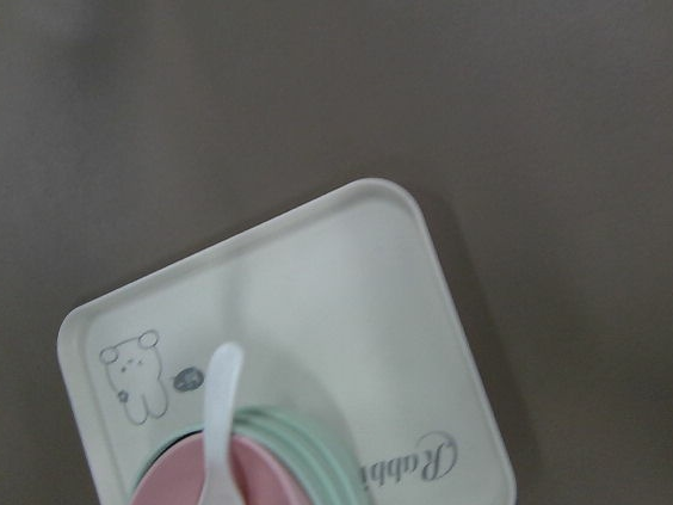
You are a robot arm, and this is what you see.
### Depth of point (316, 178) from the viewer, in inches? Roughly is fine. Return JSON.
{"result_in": 14}

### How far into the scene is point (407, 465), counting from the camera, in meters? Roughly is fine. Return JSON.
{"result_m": 0.34}

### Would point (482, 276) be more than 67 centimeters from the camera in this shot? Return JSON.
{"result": false}

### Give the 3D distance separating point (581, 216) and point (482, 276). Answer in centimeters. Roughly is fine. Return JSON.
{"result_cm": 6}

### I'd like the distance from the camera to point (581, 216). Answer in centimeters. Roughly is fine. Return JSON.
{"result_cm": 30}

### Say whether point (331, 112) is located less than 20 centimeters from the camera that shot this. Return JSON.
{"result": false}

